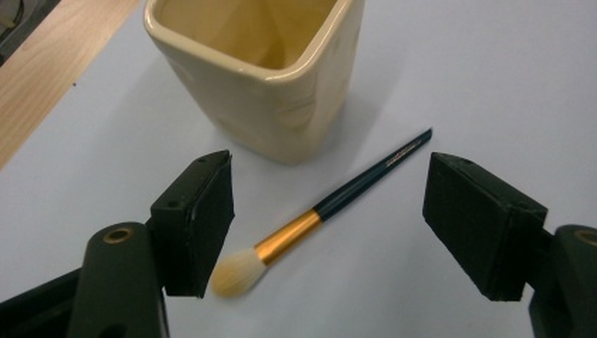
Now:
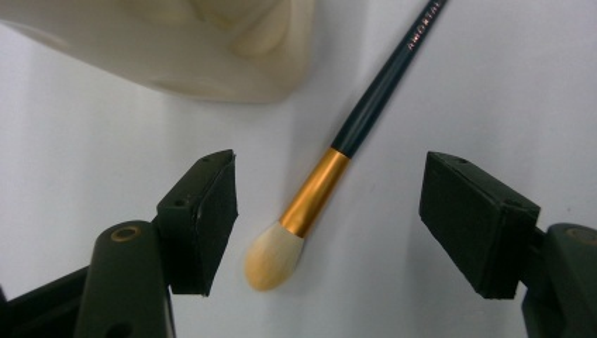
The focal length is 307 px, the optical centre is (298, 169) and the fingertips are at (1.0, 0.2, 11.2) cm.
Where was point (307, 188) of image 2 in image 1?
[283, 230]
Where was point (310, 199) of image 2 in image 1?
[282, 240]
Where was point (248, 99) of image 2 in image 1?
[269, 153]
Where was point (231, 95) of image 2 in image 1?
[259, 145]
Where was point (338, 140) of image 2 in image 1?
[319, 205]
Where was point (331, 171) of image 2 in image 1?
[305, 225]
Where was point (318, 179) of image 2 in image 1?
[293, 228]
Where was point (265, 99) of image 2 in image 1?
[281, 158]
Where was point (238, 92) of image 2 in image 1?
[266, 144]
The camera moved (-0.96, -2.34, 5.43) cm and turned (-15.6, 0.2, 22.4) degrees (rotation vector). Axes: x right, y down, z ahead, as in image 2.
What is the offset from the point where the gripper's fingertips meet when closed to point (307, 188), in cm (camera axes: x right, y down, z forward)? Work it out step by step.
In image 1: (283, 230)
Lens distortion: small
Without the rotation = (283, 230) rotated by (15.6, -0.2, -22.4) degrees = (290, 149)
Parallax in y = 149 - 188 = -39 px
Pixels from centre = 149 - 169 = -20 px
Depth = (focal length * move down - pixels from centre * move ahead) / parallax = (307 * (-2.34) - (-20) * 5.43) / (-39) = (-718.38 - (-108.6)) / (-39) = -609.78 / (-39) = 15.6 cm
Right of the camera = (x - centre x) * depth / focal length = (307 - 298) * 15.6 / 307 = 0.5 cm
Down from the camera = (y - centre y) * depth / focal length = (188 - 169) * 15.6 / 307 = 1.0 cm
From the fingertips = (right, down, depth) - fingertips = (0.5, 1.0, 15.6) - (1.0, 0.2, 11.2) = (-0.5, 0.8, 4.4) cm
Between the fingers? no
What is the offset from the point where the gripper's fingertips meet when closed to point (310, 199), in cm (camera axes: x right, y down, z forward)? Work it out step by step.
In image 1: (282, 240)
Lens distortion: small
Without the rotation = (282, 240) rotated by (15.6, -0.2, -22.4) degrees = (293, 158)
Parallax in y = 158 - 199 = -41 px
Pixels from centre = 158 - 169 = -11 px
Depth = (focal length * move down - pixels from centre * move ahead) / parallax = (307 * (-2.34) - (-11) * 5.43) / (-41) = (-718.38 - (-59.73)) / (-41) = -658.65 / (-41) = 16.1 cm
Right of the camera = (x - centre x) * depth / focal length = (310 - 298) * 16.1 / 307 = 0.6 cm
Down from the camera = (y - centre y) * depth / focal length = (199 - 169) * 16.1 / 307 = 1.6 cm
From the fingertips = (right, down, depth) - fingertips = (0.6, 1.6, 16.1) - (1.0, 0.2, 11.2) = (-0.4, 1.4, 4.9) cm
Between the fingers? no
